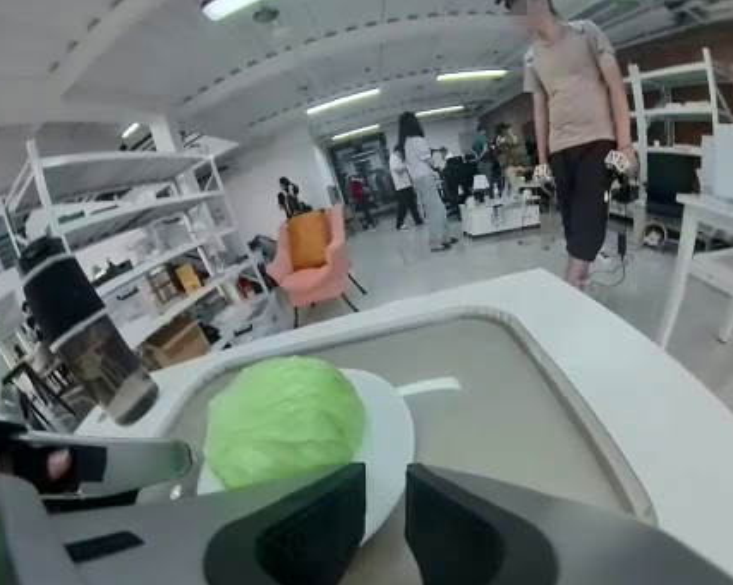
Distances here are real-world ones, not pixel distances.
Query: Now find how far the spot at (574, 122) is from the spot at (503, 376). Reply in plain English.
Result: 149.2 centimeters
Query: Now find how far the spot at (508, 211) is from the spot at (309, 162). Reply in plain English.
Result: 380.8 centimeters
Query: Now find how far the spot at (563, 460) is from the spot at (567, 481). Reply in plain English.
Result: 1.2 centimeters
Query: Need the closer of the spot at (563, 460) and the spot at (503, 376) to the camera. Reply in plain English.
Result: Should be the spot at (563, 460).
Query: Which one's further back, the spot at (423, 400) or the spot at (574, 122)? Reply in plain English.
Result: The spot at (574, 122), I'd say.
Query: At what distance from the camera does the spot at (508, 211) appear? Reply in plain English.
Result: About 294.9 centimeters from the camera.
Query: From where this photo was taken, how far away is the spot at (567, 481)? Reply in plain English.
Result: The camera is 8.5 centimeters from the spot at (567, 481).
